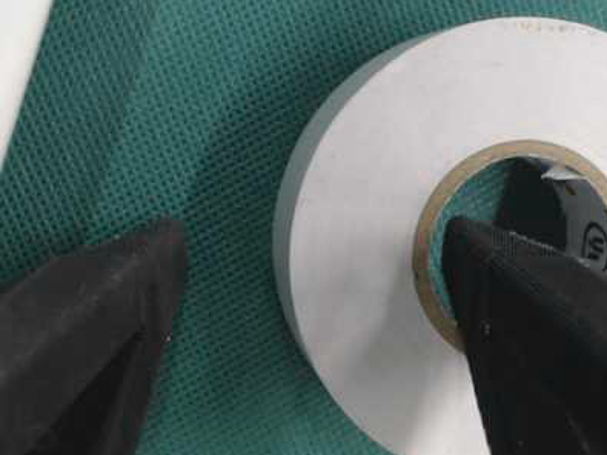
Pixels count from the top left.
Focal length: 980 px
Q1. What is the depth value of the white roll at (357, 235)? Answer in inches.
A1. About 5.9 inches.

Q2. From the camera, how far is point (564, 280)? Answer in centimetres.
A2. About 12.1 centimetres.

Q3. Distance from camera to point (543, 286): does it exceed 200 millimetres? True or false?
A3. False.

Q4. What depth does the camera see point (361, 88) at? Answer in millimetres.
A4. About 146 millimetres.

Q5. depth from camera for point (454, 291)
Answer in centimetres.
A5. About 15.5 centimetres.

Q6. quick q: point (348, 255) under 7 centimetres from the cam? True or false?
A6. False.

